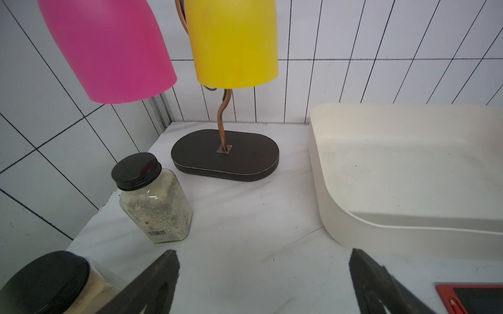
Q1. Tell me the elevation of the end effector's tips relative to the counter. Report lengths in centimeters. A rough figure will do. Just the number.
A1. 13

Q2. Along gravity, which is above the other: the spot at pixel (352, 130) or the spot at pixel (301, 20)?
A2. spot at pixel (301, 20)

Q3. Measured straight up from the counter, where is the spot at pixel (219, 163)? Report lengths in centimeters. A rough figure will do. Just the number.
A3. 2

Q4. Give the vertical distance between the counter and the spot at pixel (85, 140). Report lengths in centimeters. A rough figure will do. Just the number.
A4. 6

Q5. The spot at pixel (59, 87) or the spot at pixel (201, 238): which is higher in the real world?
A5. spot at pixel (59, 87)

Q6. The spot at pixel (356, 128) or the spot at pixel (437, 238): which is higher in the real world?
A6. spot at pixel (437, 238)

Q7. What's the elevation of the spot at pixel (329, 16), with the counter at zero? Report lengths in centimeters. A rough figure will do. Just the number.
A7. 20

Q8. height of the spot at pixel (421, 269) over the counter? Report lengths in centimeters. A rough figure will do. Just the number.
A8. 0

